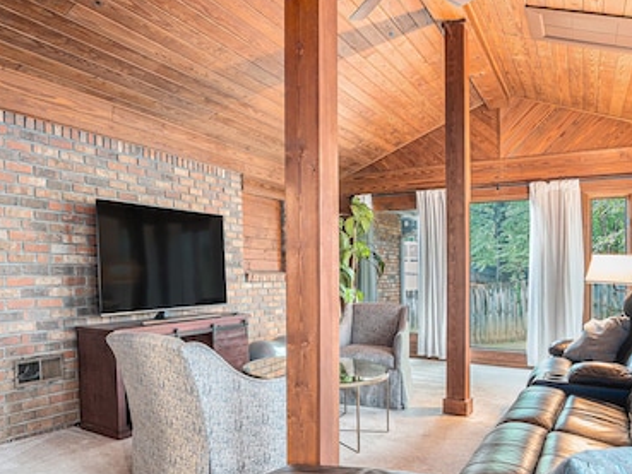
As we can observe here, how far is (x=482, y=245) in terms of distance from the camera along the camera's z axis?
6.88 metres

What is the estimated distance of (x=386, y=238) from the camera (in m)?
7.41

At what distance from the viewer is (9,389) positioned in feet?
10.8

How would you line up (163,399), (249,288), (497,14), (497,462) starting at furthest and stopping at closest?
(249,288) > (497,14) > (163,399) > (497,462)

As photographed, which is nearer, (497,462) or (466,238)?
(497,462)

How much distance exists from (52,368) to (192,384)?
1935 millimetres

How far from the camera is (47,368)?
3.55 metres

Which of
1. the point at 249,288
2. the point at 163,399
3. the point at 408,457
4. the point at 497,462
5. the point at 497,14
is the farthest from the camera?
the point at 249,288

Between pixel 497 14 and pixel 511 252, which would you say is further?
pixel 511 252

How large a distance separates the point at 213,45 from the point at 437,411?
339 centimetres

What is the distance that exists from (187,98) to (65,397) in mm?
2651

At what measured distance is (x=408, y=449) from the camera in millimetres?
3396

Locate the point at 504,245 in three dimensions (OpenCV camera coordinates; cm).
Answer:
(225, 13, 676)

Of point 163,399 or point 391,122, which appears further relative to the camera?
point 391,122

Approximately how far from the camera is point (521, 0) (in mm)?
3987

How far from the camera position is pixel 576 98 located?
594 cm

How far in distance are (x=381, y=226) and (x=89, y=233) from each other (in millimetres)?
4320

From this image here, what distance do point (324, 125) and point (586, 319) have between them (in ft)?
16.8

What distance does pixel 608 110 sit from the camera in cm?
598

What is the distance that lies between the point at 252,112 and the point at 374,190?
2.67 metres

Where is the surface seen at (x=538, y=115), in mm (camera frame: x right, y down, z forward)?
(2503, -1372, 6514)

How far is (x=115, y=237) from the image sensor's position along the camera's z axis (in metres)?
3.96

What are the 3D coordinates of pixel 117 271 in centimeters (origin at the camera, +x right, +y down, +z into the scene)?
(-157, 27, 396)
